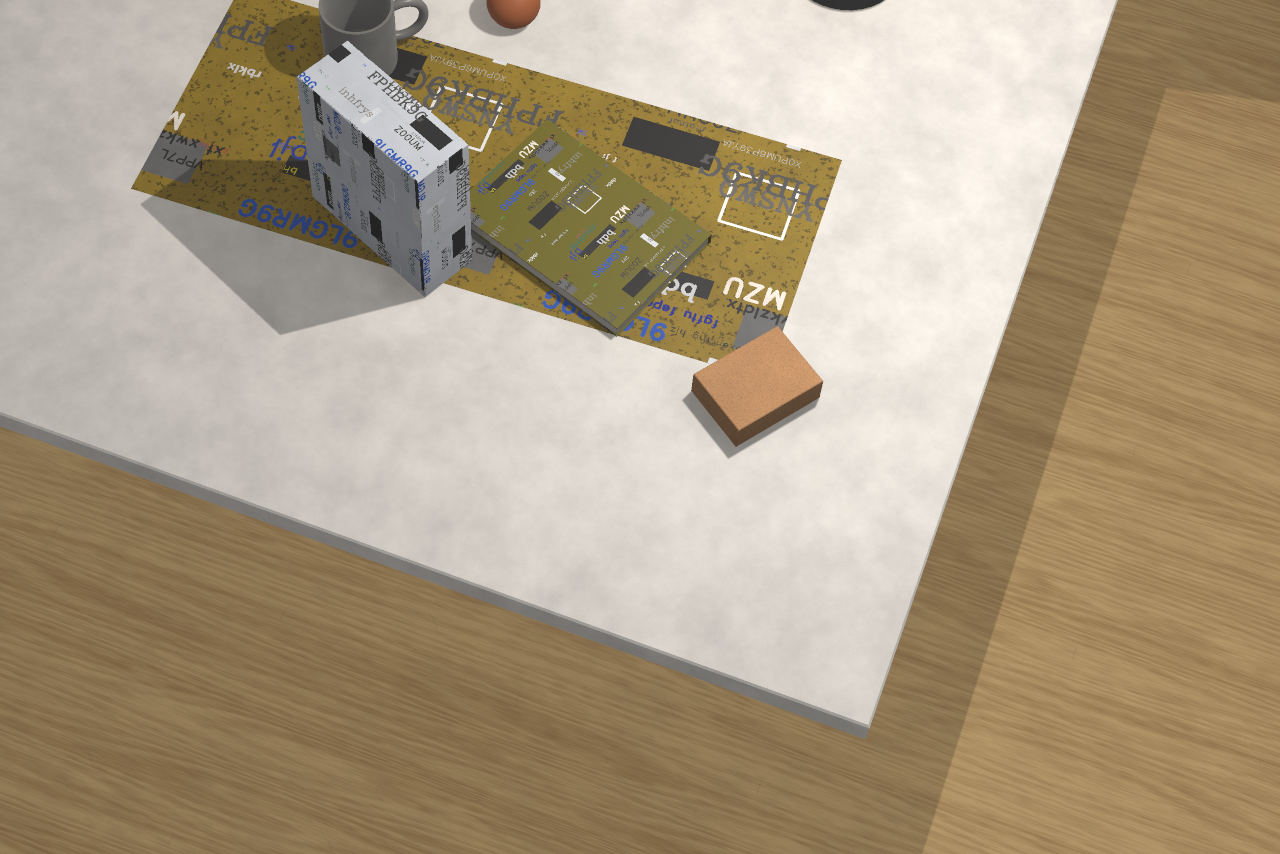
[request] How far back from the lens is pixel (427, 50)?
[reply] Approx. 2.31 meters.
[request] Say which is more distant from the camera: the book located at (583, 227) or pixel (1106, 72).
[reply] Pixel (1106, 72).
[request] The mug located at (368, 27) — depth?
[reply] Approx. 2.31 meters.
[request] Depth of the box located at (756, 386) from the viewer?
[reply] Approx. 2.09 meters.
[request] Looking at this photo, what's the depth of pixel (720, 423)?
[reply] Approx. 2.10 meters.
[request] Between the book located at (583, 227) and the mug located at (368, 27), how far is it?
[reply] Approx. 0.34 meters.
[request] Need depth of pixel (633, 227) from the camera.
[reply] Approx. 2.20 meters.
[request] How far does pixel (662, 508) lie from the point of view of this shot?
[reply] Approx. 2.06 meters.
